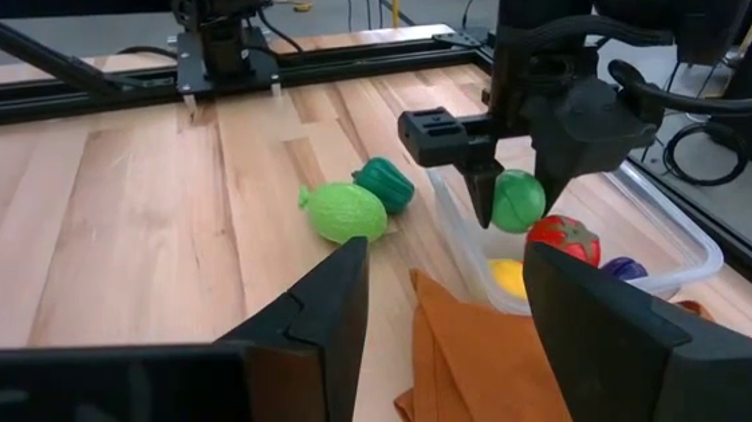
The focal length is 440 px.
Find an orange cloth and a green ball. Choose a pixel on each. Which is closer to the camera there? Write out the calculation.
Orange cloth: at (483, 377), depth ≈ 23.4 cm
Green ball: at (519, 193), depth ≈ 33.5 cm
Depths: 23.4 < 33.5
Answer: orange cloth
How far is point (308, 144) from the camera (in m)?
0.491
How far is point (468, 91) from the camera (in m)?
0.613
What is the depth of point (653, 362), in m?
0.062
